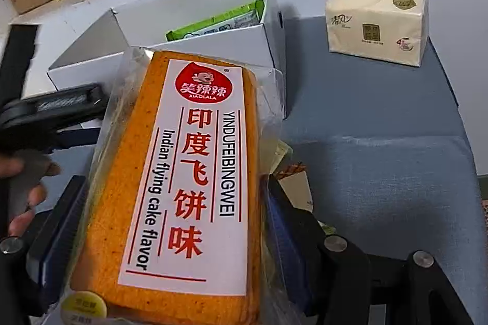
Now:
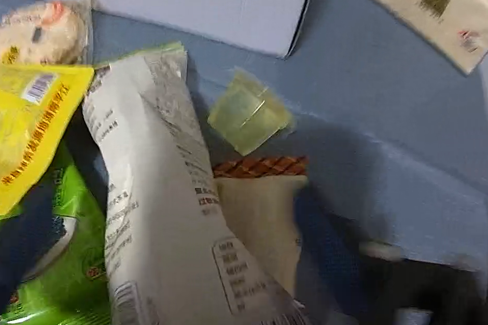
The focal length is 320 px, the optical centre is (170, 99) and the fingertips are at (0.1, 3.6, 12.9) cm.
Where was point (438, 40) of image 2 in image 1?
[387, 56]
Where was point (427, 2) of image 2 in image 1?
[367, 36]
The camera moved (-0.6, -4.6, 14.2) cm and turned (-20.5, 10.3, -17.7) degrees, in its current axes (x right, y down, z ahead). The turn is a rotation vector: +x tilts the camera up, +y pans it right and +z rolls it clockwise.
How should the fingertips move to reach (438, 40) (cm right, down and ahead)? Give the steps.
Same point in image 1: (387, 56)
Lens distortion: too large to triangulate
Estimated depth ≈ 20.7 cm
Right of the camera ≈ 24.0 cm
Down from the camera ≈ -5.2 cm
Offset = (right, down, depth) - fingertips = (24.0, -5.2, 20.7) - (0.1, 3.6, 12.9) = (23.9, -8.8, 7.8) cm
Between the fingers? no
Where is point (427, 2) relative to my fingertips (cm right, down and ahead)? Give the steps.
Same point in image 1: (367, 36)
Lens distortion: too large to triangulate
Estimated depth ≈ 20.0 cm
Right of the camera ≈ 22.2 cm
Down from the camera ≈ -8.4 cm
Offset = (right, down, depth) - fingertips = (22.2, -8.4, 20.0) - (0.1, 3.6, 12.9) = (22.1, -12.0, 7.1) cm
Between the fingers? no
